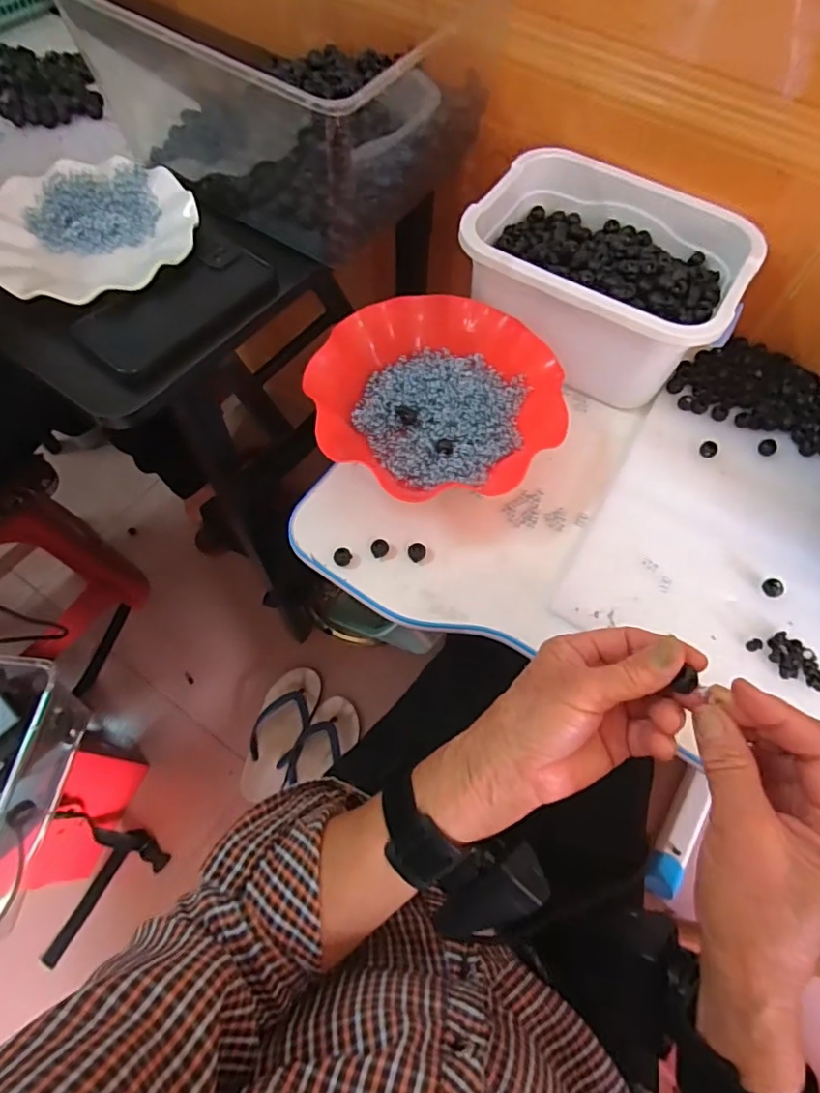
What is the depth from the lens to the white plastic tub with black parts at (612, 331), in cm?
54.7
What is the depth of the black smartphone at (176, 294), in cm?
46.0
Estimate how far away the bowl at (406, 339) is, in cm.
51.1
